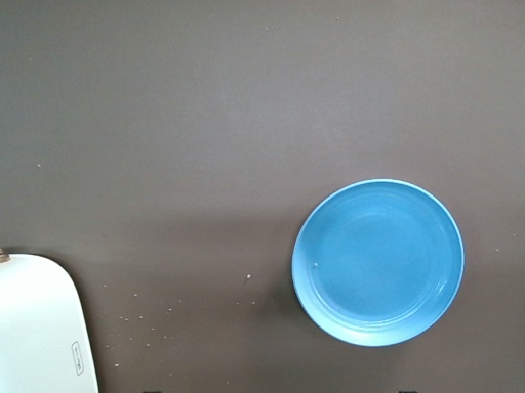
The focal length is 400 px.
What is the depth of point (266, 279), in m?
0.475
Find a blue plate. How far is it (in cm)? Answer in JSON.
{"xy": [379, 258], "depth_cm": 47.3}
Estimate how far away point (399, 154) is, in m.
0.452
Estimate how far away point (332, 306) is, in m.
0.479
